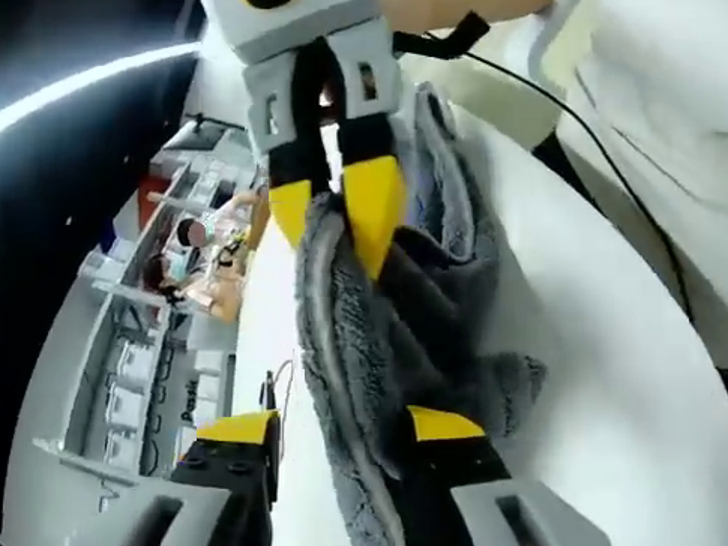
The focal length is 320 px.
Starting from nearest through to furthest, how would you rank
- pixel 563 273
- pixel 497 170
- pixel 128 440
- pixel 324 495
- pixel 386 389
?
pixel 386 389, pixel 563 273, pixel 497 170, pixel 324 495, pixel 128 440

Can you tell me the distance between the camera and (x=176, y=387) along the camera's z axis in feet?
7.654

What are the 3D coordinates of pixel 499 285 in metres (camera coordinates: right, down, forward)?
(0.092, 0.009, 0.203)

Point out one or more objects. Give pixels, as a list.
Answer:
- grey fluffy towel [406, 318]
- white table [598, 407]
- thin cable [267, 389]

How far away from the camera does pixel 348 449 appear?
0.302 ft

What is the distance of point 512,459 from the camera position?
15.0 cm

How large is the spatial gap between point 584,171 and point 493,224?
137 mm

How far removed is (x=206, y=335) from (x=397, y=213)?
1864 mm

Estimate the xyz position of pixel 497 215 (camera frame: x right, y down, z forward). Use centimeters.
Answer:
(10.0, -4.3, 22.0)

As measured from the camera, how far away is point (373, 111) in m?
0.124

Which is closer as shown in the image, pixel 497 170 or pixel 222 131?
pixel 497 170

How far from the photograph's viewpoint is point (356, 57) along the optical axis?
125mm

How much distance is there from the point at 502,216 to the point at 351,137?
0.456ft

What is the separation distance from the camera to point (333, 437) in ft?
0.314

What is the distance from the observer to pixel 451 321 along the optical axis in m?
0.176

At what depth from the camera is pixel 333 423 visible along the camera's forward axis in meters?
0.097

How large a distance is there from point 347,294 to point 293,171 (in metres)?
0.062

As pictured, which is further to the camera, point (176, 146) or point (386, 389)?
point (176, 146)
